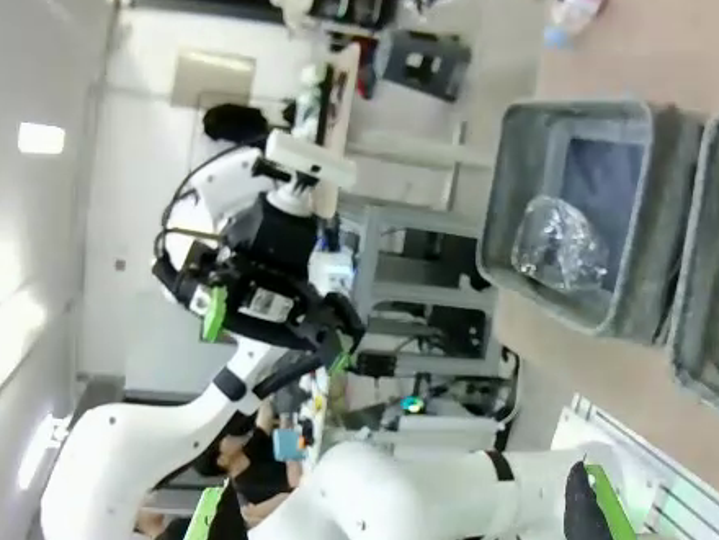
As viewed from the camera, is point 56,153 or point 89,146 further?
point 89,146

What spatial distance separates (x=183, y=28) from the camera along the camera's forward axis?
444.5 cm

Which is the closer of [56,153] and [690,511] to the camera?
[690,511]

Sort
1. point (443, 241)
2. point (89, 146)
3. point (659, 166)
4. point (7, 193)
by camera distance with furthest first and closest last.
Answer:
point (89, 146) → point (7, 193) → point (443, 241) → point (659, 166)

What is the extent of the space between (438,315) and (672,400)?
2.00 meters

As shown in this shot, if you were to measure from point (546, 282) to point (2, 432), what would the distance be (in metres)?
3.71

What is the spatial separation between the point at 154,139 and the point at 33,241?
133.8 centimetres

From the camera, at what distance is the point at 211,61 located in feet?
14.97

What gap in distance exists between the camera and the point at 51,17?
3.50 m

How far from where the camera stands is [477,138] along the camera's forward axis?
2.88 metres

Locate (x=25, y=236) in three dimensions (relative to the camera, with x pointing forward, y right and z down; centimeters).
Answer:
(359.0, -224.7, -27.1)

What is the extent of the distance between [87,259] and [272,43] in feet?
7.64

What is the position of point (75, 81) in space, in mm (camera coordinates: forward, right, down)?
(4196, -2227, -1527)

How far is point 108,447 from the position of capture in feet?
2.00

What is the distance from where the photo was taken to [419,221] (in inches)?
88.08

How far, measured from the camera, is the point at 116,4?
4.29 meters

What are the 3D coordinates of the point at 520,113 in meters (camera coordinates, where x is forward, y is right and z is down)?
(0.667, 0.186, -0.185)

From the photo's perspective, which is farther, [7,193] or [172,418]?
[7,193]

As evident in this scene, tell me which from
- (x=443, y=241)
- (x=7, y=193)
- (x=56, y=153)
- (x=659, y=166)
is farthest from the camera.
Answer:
(x=56, y=153)

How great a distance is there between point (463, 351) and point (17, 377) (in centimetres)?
297.5

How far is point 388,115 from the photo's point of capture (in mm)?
4071

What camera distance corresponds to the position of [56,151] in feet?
13.18

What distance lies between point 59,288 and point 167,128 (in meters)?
1.55
